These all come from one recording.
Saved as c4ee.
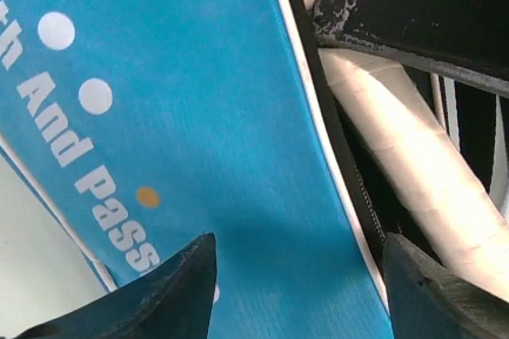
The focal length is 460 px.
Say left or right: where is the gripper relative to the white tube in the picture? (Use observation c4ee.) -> left
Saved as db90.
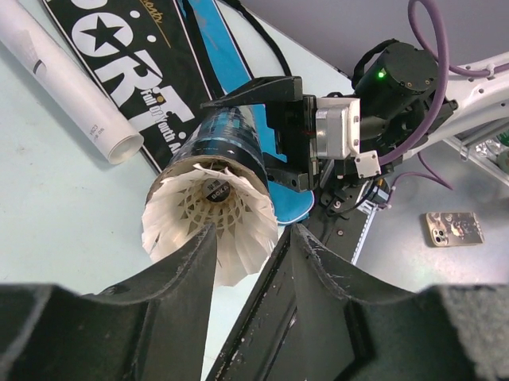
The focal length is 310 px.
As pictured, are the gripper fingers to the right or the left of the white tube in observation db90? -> right
